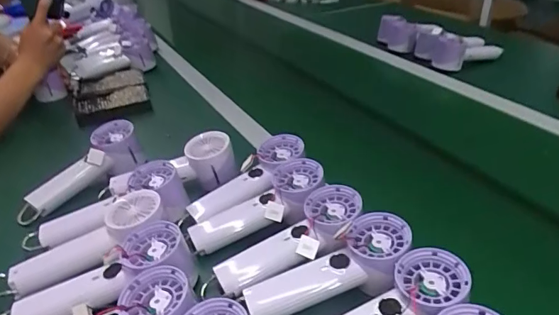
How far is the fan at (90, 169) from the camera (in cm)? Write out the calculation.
Endpoints: (16, 218), (141, 151)
Real size ≈ 20.1 cm
Apparent size = √((141 − 16)² + (218 − 151)²) = 142 px
Focal length ≈ 430 px
Depth = focal length × real size / apparent size = 430 × 20.1 / 142 = 60.9 cm
